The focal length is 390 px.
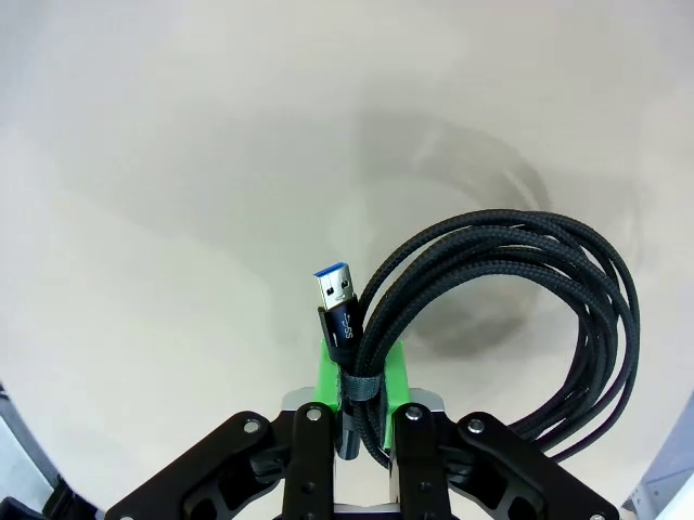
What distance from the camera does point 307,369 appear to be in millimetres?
208

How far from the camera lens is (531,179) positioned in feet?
0.507

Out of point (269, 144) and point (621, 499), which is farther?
point (621, 499)

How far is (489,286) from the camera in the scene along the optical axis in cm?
17.8

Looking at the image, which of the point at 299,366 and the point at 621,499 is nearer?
the point at 299,366

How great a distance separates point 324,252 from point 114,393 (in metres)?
0.194

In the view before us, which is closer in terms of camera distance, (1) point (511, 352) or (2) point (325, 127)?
(2) point (325, 127)

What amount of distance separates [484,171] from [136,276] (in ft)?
0.600

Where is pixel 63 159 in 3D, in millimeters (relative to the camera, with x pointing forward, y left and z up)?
(166, 154, 59)

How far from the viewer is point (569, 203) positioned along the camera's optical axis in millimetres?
157

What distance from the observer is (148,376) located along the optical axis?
22.4cm

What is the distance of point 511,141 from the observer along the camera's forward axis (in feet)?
0.488

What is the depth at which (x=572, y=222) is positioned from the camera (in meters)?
0.120

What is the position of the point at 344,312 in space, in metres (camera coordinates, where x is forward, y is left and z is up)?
(0.126, 0.002, -0.014)

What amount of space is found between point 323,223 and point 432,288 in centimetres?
6.9

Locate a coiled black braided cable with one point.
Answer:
(510, 314)

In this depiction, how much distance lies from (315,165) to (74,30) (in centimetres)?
14.9

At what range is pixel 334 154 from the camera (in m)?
0.158
